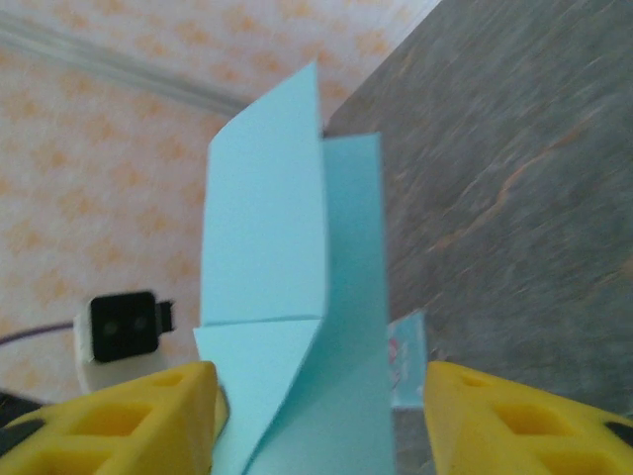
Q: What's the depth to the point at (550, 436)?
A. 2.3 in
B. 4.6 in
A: A
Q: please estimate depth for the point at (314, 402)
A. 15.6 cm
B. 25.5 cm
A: A
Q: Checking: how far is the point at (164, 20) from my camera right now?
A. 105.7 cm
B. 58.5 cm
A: B
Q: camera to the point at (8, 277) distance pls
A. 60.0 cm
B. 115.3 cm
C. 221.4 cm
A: A
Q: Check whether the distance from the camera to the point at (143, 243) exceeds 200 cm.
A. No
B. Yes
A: A
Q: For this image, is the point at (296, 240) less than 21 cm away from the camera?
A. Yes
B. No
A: A
